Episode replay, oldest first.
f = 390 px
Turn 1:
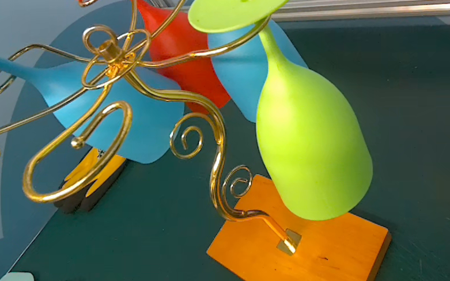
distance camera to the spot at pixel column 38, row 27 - 827 mm.
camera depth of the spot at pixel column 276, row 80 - 258 mm.
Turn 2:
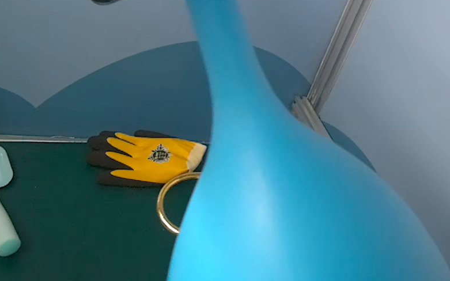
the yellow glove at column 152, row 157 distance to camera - 737 mm.
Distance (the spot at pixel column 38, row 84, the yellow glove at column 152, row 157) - 234 mm.
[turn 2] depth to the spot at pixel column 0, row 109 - 770 mm.
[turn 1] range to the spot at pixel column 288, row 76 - 255 mm.
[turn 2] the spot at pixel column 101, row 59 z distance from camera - 743 mm.
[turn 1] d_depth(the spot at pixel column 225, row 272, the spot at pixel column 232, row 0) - 306 mm.
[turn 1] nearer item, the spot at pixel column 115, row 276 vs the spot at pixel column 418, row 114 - The spot at pixel column 418, row 114.
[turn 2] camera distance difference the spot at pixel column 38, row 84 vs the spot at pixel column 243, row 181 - 672 mm.
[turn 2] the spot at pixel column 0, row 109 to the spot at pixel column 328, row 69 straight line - 634 mm.
